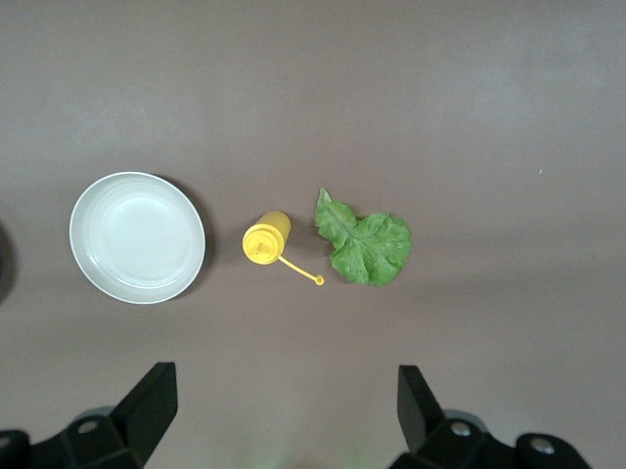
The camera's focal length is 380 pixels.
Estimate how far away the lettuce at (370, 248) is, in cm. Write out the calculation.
Real size ~ 14.1 cm
Opposite edges: (317, 228), (404, 261)
Apparent size = sqrt((404 - 317)**2 + (261 - 228)**2) = 93 px
Depth = focal length * real size / apparent size = 380 * 14.1 / 93 = 57.6 cm
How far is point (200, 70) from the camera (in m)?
0.523
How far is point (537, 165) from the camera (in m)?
0.549
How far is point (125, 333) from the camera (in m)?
0.605
